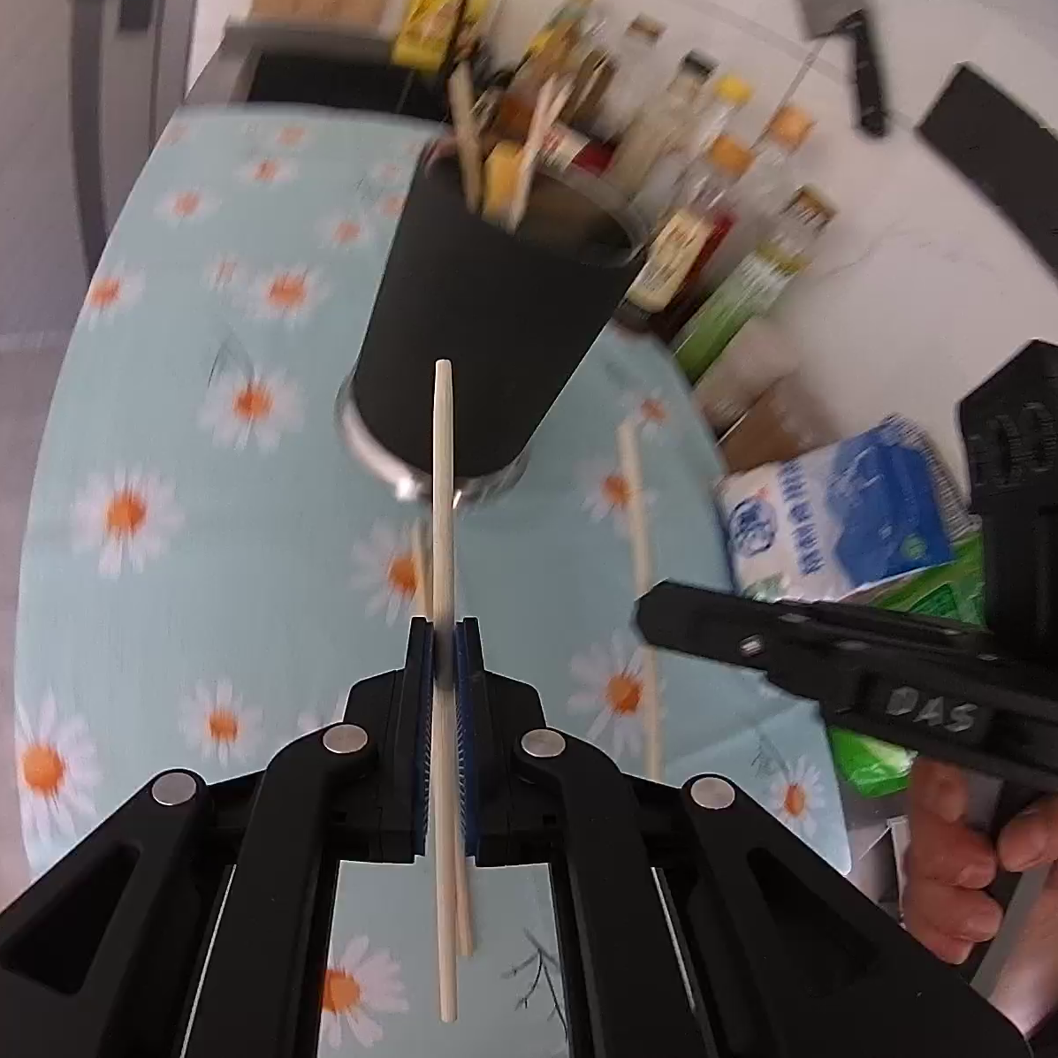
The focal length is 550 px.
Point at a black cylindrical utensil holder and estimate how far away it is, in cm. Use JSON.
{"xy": [515, 309], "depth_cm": 20.2}
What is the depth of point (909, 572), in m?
0.251
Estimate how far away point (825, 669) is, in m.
0.099
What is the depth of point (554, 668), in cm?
27.2
